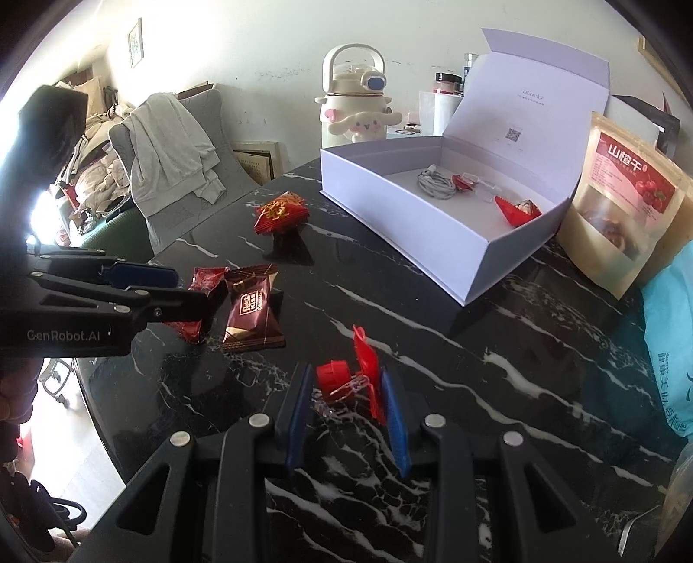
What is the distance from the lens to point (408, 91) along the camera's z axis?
19.39 inches

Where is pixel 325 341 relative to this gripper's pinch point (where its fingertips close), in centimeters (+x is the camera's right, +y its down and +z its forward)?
(-1.4, -0.9, 4.3)

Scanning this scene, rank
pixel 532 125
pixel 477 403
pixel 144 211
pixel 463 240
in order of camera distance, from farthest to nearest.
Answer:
pixel 144 211 > pixel 532 125 > pixel 463 240 > pixel 477 403

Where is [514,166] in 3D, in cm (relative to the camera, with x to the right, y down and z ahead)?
(22.8, -17.9, 27.2)

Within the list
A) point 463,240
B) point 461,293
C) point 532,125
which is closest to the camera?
point 463,240

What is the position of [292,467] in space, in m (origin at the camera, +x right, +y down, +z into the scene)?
(-0.016, 0.050, 0.068)

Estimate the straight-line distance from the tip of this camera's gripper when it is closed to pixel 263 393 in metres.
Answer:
0.06

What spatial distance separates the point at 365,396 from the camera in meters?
0.15

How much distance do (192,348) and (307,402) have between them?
0.12 meters

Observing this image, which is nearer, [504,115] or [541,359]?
[541,359]

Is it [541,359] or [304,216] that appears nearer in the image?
[541,359]

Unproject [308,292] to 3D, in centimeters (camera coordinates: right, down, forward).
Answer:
(-2.8, -0.5, 20.1)

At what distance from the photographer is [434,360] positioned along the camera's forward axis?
0.16m

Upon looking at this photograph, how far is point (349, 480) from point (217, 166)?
0.98 metres

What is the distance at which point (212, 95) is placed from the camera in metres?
0.66

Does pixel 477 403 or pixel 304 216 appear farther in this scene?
pixel 304 216

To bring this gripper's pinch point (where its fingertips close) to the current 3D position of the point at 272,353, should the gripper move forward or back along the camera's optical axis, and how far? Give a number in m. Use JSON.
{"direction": "forward", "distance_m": 0.036}

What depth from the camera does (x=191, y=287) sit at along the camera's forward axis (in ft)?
0.62

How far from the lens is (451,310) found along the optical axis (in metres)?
0.19

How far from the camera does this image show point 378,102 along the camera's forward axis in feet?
0.93

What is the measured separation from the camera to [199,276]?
0.647ft

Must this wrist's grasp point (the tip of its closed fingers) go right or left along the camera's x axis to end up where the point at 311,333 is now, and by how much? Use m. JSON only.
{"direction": "left", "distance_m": 0.023}

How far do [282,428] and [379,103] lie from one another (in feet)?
1.23

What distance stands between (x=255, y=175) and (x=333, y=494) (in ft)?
3.55

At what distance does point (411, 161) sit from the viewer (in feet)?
1.14

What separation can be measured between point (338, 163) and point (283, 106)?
2.307 feet

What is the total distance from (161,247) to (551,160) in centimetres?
93.5
